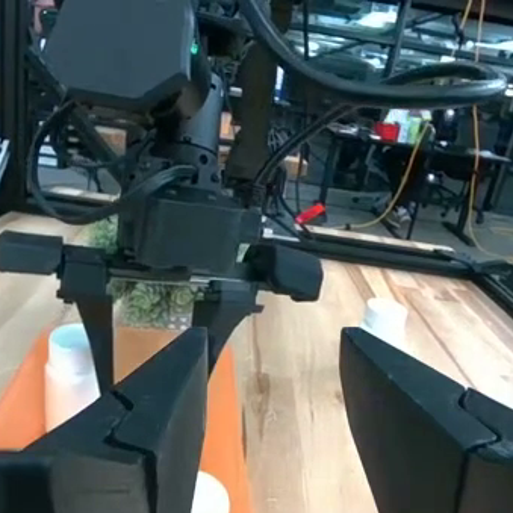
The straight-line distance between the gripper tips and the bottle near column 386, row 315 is 34.8 centimeters.
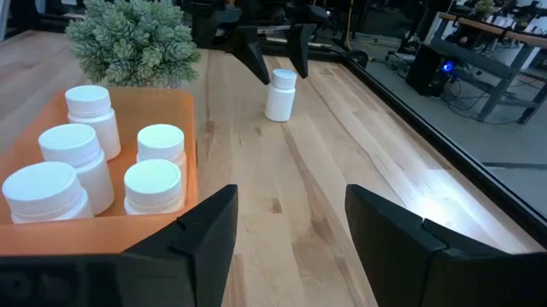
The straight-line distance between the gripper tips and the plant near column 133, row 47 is 29.7 centimeters.
